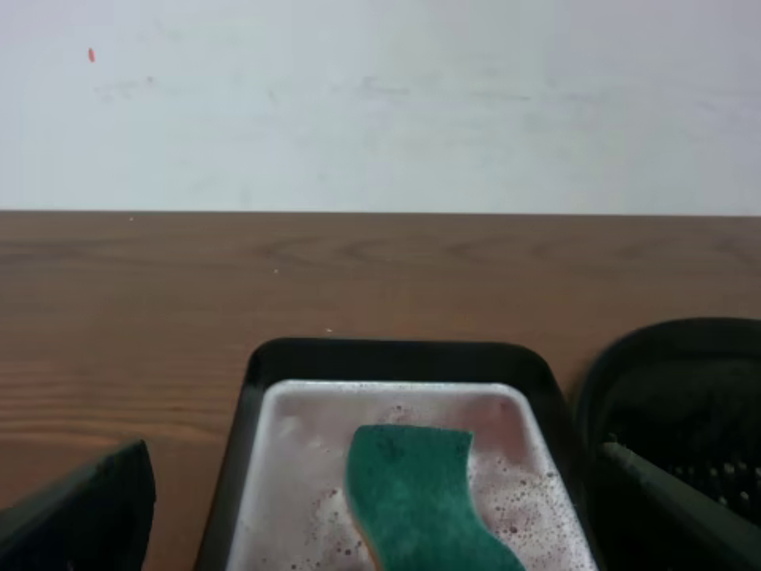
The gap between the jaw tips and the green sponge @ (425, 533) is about 15.8 cm.
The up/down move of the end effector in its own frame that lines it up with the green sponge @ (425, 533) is 12.9 cm down.
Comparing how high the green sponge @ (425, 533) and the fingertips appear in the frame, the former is lower.
